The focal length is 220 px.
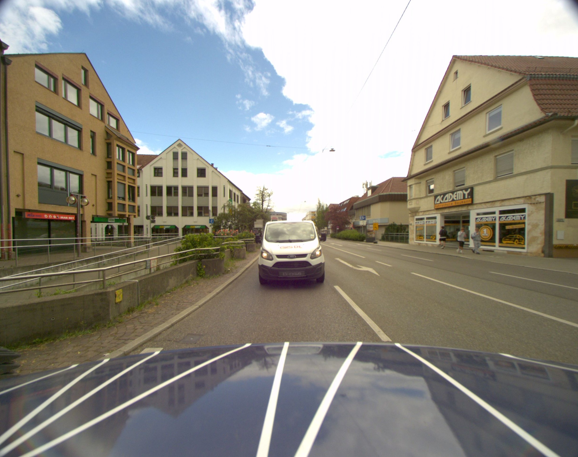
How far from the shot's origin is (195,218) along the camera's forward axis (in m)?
36.3

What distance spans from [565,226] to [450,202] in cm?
695

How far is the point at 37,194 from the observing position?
1326 centimetres

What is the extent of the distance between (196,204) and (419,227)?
107ft

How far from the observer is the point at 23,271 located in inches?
386

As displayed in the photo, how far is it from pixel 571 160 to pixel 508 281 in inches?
404

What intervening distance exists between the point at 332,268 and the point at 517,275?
6.77m

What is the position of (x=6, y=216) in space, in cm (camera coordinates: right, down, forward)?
(-1558, -66, 1177)

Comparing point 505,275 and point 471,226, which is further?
point 471,226

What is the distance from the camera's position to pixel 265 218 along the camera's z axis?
101ft

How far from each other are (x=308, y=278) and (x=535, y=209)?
569 inches

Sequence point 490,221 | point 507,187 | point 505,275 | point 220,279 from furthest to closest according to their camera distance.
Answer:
point 490,221 → point 507,187 → point 505,275 → point 220,279

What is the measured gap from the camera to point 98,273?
422 inches

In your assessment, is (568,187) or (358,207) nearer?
(568,187)

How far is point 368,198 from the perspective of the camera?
43922 millimetres

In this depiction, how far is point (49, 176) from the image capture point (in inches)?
655

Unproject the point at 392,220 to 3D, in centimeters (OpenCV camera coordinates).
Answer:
(1785, -139, 3746)

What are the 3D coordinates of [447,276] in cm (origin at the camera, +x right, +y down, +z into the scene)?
(563, 170, 769)

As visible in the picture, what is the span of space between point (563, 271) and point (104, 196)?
2872 cm

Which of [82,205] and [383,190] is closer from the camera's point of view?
[82,205]

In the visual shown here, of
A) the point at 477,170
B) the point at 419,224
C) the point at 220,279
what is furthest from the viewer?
the point at 419,224

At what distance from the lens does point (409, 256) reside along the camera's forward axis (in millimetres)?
13775

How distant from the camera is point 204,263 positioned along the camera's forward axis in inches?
291
